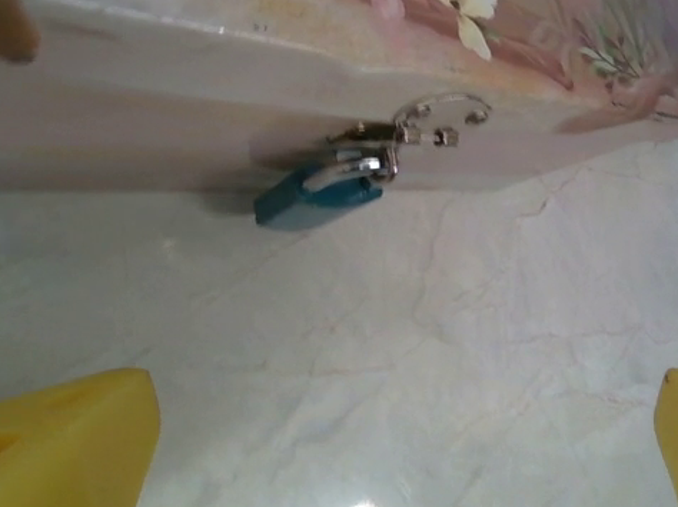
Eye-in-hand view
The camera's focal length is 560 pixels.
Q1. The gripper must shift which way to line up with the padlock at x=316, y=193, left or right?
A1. Looks like left.

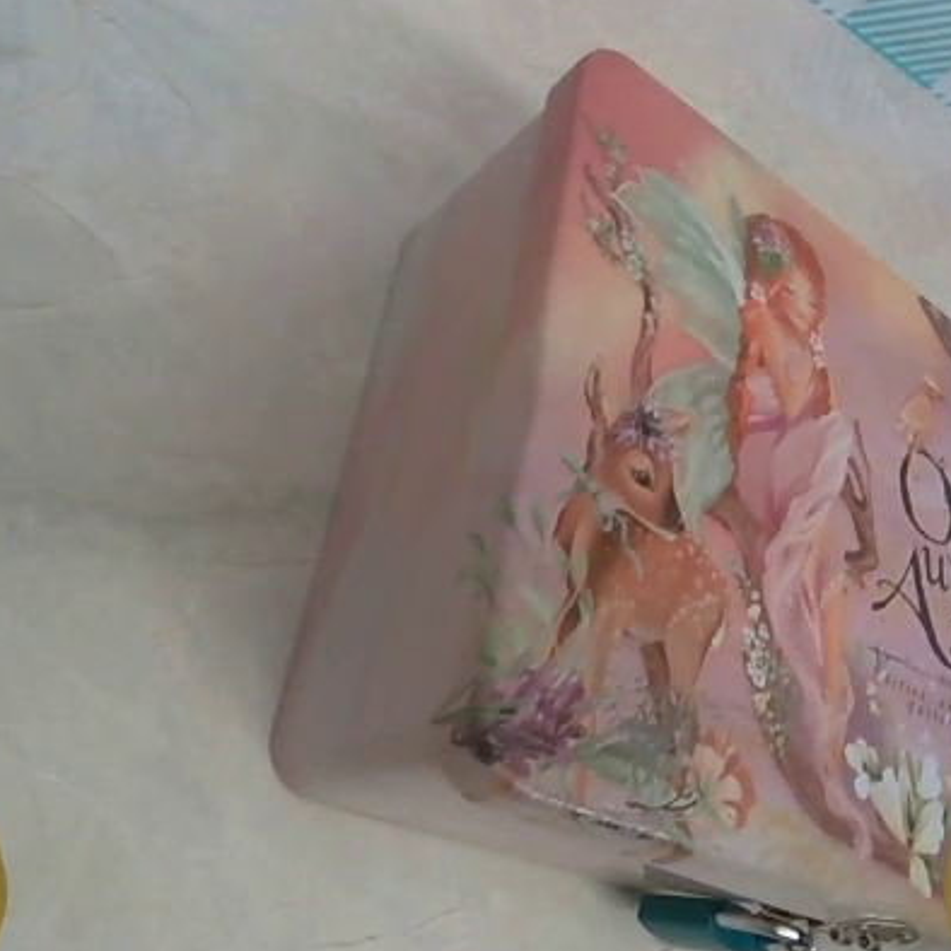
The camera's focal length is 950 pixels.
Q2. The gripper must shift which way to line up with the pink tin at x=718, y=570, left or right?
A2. Looks like right.

